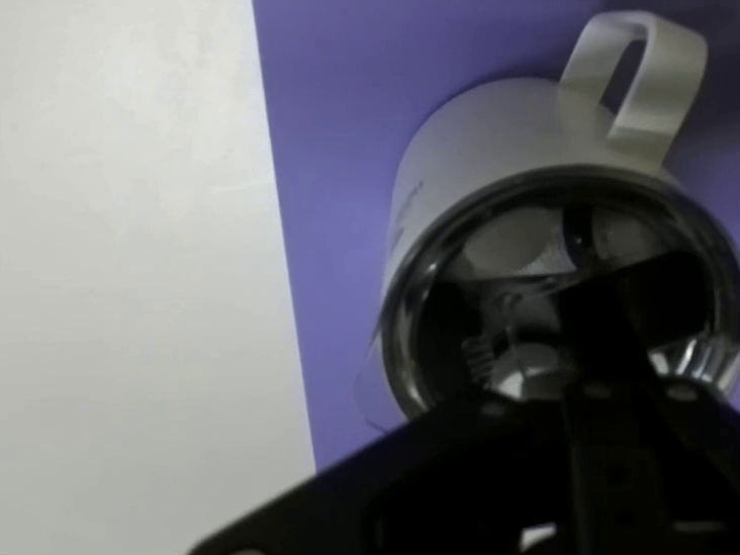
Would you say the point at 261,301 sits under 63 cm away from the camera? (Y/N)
Y
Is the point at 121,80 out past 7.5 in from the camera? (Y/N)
Y
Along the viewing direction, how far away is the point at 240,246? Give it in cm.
27.1 cm
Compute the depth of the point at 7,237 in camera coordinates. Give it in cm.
27.5 cm
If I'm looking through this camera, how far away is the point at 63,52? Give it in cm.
24.5 cm
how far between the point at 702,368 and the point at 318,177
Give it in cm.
14.0 cm
